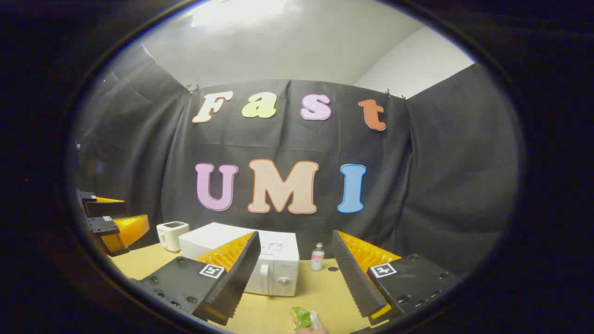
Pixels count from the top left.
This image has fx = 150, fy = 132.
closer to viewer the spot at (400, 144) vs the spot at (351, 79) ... the spot at (400, 144)
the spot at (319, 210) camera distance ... 77.7 centimetres
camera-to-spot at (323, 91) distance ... 89.7 centimetres
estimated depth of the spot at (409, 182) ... 79.3 centimetres
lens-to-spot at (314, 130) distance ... 84.2 centimetres
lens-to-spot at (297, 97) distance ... 87.7 centimetres
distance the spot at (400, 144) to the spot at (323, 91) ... 67.3 centimetres
